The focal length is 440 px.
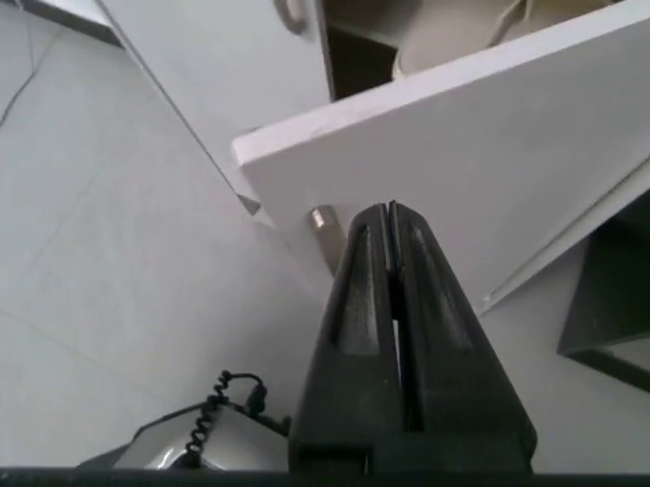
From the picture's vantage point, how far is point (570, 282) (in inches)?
38.38

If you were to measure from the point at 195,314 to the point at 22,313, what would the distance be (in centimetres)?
43.7

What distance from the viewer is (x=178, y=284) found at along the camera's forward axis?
109.2cm

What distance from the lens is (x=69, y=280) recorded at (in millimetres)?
1132

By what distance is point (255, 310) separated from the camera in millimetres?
1061

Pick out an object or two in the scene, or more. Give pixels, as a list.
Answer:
- handle [318,221]

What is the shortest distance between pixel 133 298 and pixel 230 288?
0.238m

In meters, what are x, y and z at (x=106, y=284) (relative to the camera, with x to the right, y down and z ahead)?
(-0.531, 0.101, 1.117)

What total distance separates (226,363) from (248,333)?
0.082 metres

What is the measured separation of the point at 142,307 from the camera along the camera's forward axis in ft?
3.576

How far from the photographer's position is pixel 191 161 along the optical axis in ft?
3.770

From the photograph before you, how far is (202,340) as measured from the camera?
105.4 cm

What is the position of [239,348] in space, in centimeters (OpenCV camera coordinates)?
(-19.7, 24.4, 104.4)

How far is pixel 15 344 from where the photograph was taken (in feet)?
3.649

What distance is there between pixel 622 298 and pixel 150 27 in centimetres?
83.6
